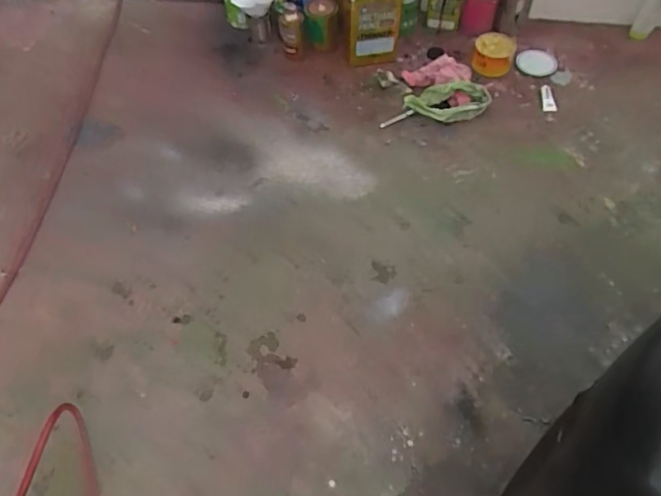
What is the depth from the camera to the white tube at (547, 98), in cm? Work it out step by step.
Opposite edges: (547, 84), (549, 112)
Physical size across the line of sight ≈ 8.5 cm
Apparent size = √((549 − 547)² + (112 − 84)²) = 28 px
Focal length ≈ 510 px
Depth = focal length × physical size ÷ apparent size = 510 × 8.5 ÷ 28 = 154.8 cm
